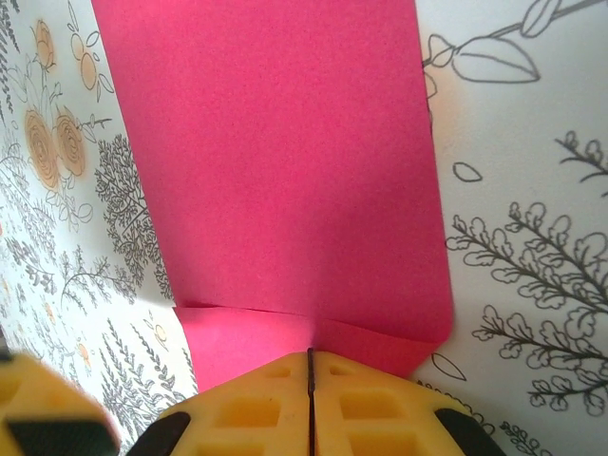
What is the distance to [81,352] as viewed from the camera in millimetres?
242

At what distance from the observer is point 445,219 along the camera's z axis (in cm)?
6.3

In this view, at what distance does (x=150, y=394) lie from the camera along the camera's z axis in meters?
0.179

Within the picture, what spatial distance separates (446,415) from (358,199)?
0.133 feet

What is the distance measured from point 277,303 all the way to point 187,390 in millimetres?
81

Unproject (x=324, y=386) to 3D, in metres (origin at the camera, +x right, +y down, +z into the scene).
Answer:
(0.003, 0.030, 0.071)

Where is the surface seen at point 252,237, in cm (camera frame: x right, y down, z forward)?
(-1.4, 0.3, 9.6)

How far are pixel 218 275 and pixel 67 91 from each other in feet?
0.341

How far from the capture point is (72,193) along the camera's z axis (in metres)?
0.174

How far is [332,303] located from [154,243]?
79mm

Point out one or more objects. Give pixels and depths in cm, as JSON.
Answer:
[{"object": "sheet", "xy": [286, 161], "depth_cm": 8.2}]

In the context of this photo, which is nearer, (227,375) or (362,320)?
(362,320)

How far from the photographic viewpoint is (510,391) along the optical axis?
0.063 m

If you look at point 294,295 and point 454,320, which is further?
point 294,295

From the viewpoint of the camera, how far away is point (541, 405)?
61 mm

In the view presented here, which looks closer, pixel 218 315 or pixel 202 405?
pixel 202 405

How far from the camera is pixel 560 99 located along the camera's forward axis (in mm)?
49

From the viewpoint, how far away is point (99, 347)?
0.697ft
